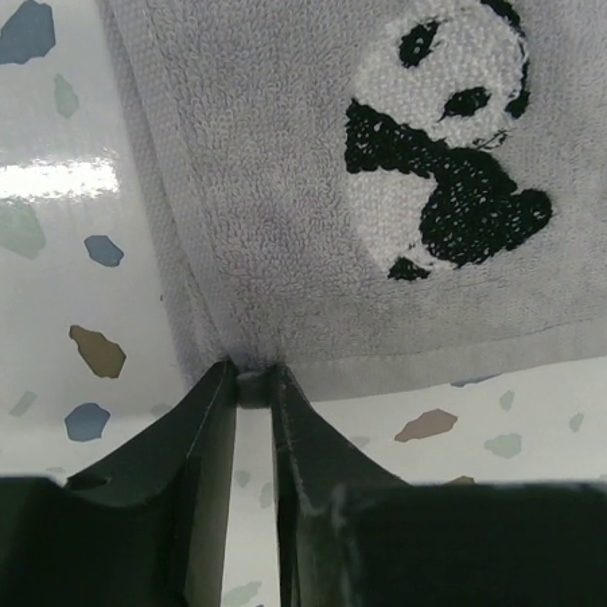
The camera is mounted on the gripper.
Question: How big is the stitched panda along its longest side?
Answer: It measures roughly 66 mm.

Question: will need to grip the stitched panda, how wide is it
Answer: Something like 41 mm.

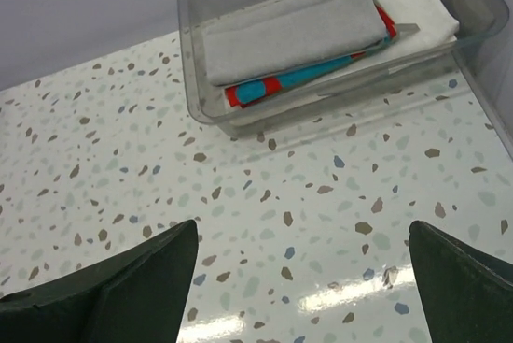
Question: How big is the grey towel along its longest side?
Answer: It measures roughly 250 mm.

